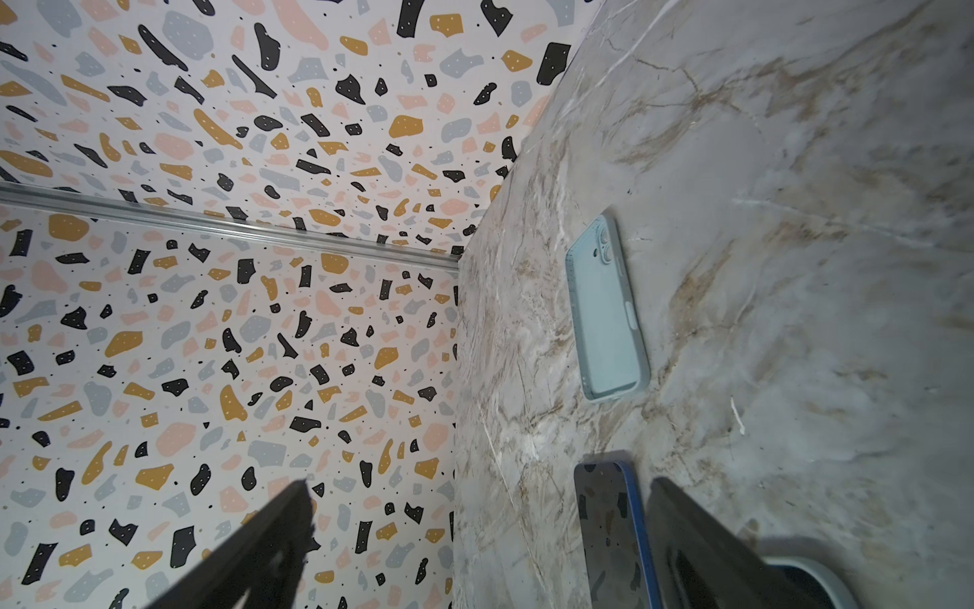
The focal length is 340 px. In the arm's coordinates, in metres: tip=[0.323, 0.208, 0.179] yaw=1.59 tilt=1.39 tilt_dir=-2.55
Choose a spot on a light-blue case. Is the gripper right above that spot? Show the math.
Light-blue case: at (614, 366)
Spot straight below the gripper: (862, 503)
Offset right in the picture ≈ -0.121 m
Offset up in the picture ≈ 0.093 m
Picture right, in the arm's axes = (cos(yaw), sin(yaw)) = (cos(1.59), sin(1.59)) = (-0.019, 1.000)
Picture up, in the arm's axes = (-sin(yaw), cos(yaw)) = (-1.000, -0.019)
Move = offset right · picture right + offset up · picture up = -0.121 · (-0.019, 1.000) + 0.093 · (-1.000, -0.019) = (-0.091, -0.123) m
Target = tip + move = (0.323, 0.208) + (-0.091, -0.123) = (0.232, 0.085) m
Length of the move = √((-0.091)² + (-0.123)²) = 0.153 m
Lined up (within 0.02 m)? 0.153 ≥ 0.02, so no
